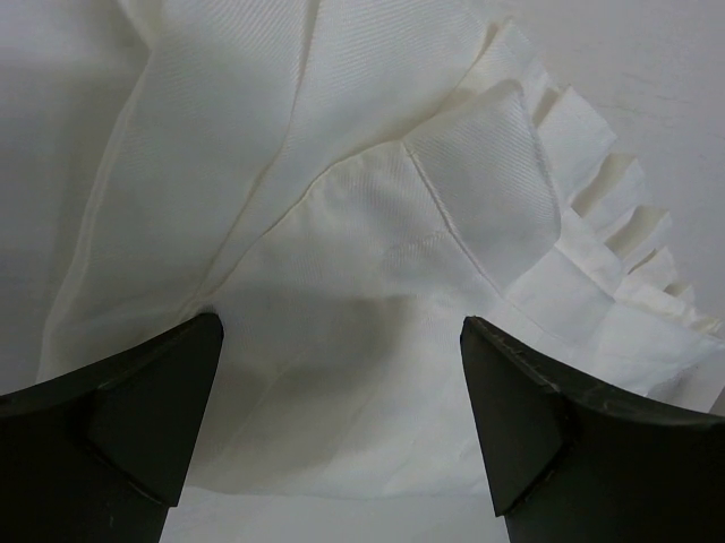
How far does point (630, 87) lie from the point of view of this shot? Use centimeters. 21.2
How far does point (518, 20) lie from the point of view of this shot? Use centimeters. 16.3
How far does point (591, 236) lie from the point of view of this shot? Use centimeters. 24.1
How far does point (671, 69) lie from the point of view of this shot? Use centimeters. 22.2
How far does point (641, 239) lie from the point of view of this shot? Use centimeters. 26.5
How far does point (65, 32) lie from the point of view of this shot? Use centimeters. 10.0
